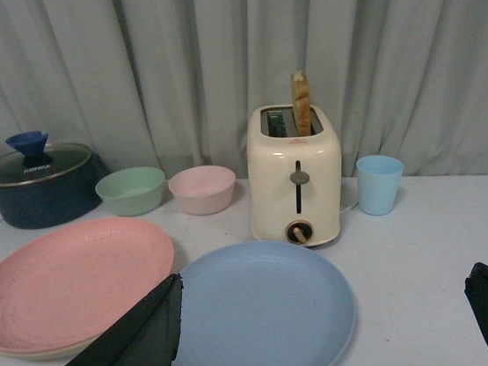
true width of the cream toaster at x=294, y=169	12 centimeters
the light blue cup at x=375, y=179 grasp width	6 centimeters
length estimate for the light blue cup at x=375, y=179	10 centimeters
